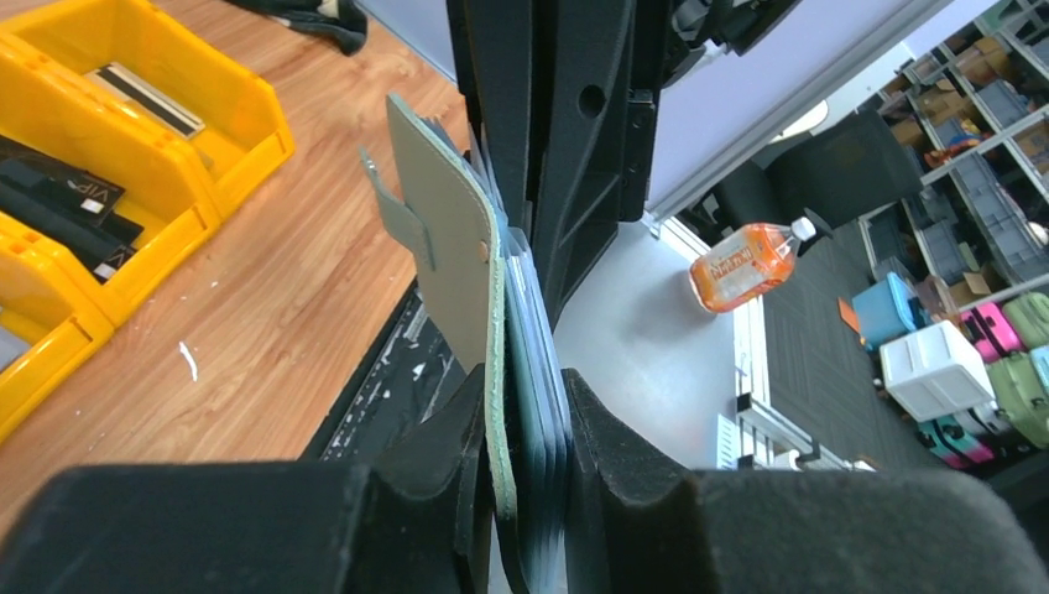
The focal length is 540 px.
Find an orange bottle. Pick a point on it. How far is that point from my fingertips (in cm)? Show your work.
Where the fingertips would meet: at (531, 369), depth ≈ 14.9 cm
Orange bottle: at (742, 264), depth ≈ 82.9 cm
Ahead = object depth − fingertip depth = 82.9 − 14.9 = 68.0 cm
Right of the fingertips ≈ 32.6 cm
Down from the fingertips ≈ -7.8 cm
Total distance = √(ahead² + right² + down²) = √(68.0² + 32.6² + (-7.8)²) = 75.8 cm
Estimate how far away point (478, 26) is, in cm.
14.8
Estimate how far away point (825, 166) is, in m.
2.42
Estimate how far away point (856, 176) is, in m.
2.31
